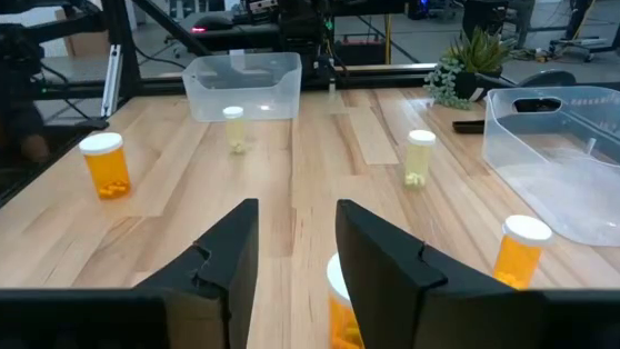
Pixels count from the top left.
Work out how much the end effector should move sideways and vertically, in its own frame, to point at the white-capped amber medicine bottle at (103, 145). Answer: Left: 19.0 cm, down: 7.5 cm
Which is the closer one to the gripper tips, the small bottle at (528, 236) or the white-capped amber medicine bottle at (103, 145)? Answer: The small bottle
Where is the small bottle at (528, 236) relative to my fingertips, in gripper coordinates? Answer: Right: 16.1 cm, down: 7.9 cm, forward: 10.6 cm
